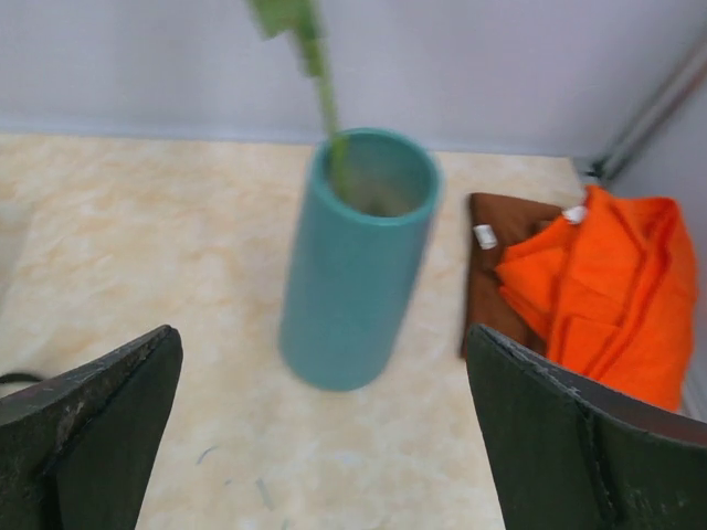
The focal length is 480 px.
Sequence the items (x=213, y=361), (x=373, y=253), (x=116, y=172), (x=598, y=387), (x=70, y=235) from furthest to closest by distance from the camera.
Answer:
(x=116, y=172)
(x=70, y=235)
(x=213, y=361)
(x=373, y=253)
(x=598, y=387)

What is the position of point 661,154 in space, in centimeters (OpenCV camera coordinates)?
(35.3, -12.7, 55.8)

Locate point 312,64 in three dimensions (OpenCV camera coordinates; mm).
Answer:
(-20, -96, 229)

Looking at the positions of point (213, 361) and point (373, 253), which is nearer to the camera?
point (373, 253)

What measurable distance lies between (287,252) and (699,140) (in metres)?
0.44

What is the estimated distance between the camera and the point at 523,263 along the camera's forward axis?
0.45 metres

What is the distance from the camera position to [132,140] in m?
0.52

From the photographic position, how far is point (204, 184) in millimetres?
503

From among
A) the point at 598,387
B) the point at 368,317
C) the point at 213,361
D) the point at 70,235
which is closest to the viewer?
the point at 598,387

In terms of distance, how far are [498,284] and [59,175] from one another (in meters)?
0.46

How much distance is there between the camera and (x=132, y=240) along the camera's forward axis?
45.3cm

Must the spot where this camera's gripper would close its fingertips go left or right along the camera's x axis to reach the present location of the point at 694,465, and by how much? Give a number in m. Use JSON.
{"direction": "right", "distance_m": 0.050}

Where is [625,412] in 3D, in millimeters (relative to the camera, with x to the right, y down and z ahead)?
(46, 25, 82)

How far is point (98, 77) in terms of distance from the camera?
18.86 inches

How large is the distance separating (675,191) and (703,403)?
226mm

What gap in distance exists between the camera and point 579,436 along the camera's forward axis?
83 millimetres

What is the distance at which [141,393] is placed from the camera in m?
0.12

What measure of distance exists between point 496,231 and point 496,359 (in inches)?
15.62

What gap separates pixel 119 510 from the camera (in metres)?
0.10

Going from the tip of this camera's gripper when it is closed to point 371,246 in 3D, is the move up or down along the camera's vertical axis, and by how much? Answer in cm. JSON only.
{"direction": "up", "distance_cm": 3.1}

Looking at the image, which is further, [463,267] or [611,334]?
[463,267]

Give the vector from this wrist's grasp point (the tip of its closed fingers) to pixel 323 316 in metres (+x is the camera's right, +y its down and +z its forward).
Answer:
(-0.010, 0.012, 0.162)

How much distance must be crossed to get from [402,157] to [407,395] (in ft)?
0.73

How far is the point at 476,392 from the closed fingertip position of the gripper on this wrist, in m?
0.05

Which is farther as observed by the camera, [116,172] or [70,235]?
[116,172]

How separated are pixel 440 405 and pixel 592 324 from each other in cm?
14.9

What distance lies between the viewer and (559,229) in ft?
1.57
